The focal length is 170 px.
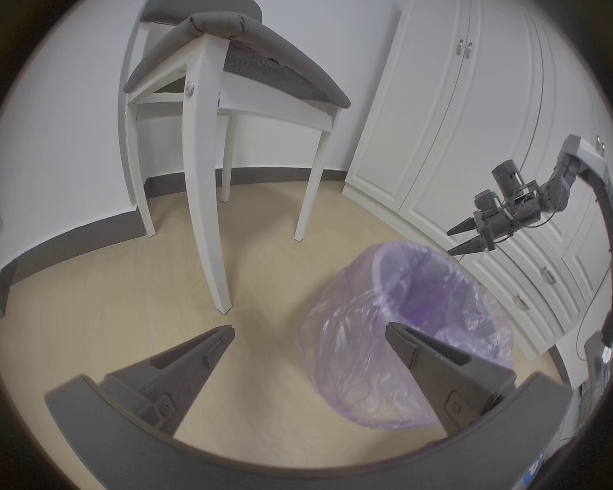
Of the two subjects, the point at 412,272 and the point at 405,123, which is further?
the point at 405,123

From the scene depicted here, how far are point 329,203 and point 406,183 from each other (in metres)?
0.423

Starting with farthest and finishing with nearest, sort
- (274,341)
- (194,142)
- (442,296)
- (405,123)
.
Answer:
(405,123)
(274,341)
(442,296)
(194,142)

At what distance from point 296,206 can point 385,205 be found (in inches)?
19.58

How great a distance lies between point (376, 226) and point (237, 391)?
0.860 m

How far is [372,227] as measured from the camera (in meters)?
0.801

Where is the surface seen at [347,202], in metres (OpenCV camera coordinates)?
(0.247, -0.261, 0.976)

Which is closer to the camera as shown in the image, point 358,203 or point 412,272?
point 412,272

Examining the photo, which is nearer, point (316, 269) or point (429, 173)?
point (316, 269)

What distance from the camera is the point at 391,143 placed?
72.3 centimetres

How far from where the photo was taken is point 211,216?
18.4cm

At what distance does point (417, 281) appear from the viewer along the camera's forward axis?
267mm

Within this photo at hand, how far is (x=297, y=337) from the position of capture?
0.325 meters

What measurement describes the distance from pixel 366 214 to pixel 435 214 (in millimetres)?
374

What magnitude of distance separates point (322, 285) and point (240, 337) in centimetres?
24.7

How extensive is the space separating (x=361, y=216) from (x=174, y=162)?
36.93 inches

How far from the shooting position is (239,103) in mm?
130

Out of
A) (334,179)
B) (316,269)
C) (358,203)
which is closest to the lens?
(316,269)

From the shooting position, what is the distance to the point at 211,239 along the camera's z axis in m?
0.202

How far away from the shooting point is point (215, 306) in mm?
308

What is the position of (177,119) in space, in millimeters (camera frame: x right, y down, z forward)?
(-499, -490, 439)

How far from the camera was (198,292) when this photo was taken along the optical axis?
0.336 m

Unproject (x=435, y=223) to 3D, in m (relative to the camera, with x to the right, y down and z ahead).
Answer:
(0.624, -0.106, 0.674)
